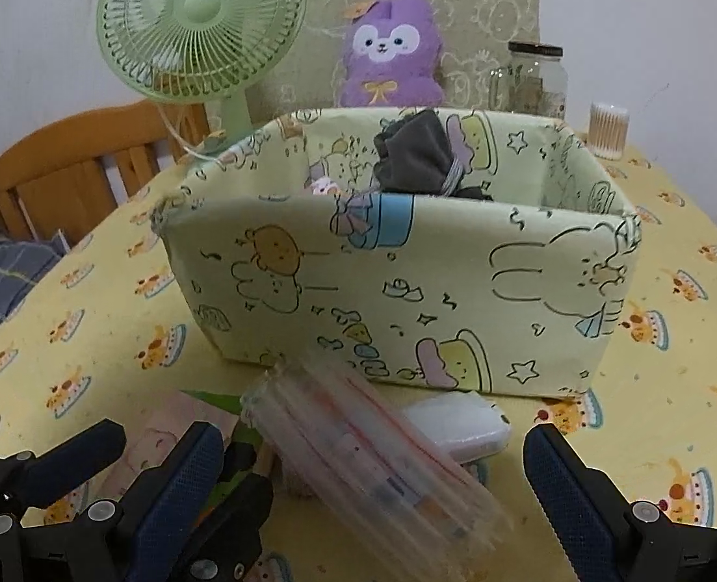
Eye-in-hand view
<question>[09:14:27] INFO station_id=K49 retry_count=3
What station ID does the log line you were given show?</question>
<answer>Station ID K49.</answer>
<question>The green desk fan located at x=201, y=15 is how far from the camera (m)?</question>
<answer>0.289m</answer>
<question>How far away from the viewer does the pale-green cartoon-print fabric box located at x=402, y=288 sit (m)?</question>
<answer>0.150m</answer>
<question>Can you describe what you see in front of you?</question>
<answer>I see a pale cartoon-print fabric box on a table with a yellow patterned cover, with a clear plastic packet and other small items in front of it and a green fan, a purple plush toy and a glass jar behind.</answer>
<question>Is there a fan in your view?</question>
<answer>Yes, there is a fan at the upper left.</answer>
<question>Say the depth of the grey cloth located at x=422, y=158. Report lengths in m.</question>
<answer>0.218m</answer>
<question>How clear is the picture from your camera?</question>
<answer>The picture is somewhat soft and grainy, with the clear plastic packet in front looking blurry.</answer>
